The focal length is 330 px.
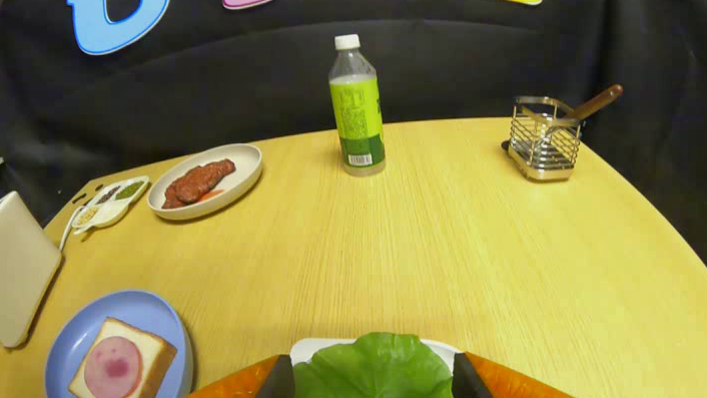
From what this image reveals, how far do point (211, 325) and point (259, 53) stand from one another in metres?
0.578

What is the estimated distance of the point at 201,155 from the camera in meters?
0.579

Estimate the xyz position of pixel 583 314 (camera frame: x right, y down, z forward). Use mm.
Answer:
(196, 108, 213)

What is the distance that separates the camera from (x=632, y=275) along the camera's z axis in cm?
23.0

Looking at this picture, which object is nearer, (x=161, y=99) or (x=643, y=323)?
(x=643, y=323)

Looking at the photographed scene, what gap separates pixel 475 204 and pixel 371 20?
1.554 feet

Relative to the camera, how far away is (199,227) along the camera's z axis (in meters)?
0.422

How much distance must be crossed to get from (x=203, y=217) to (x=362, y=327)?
31.0 centimetres

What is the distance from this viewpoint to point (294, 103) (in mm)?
665

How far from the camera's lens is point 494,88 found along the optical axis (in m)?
0.654

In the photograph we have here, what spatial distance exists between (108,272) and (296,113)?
50.3 cm

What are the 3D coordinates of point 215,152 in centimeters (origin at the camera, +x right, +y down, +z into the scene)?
(-26.2, -10.5, 58.4)

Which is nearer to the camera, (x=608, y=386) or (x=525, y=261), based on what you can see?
(x=608, y=386)

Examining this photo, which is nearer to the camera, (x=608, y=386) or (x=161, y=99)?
(x=608, y=386)

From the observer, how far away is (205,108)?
65.9cm

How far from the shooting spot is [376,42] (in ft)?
1.950

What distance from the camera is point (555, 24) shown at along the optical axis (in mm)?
549
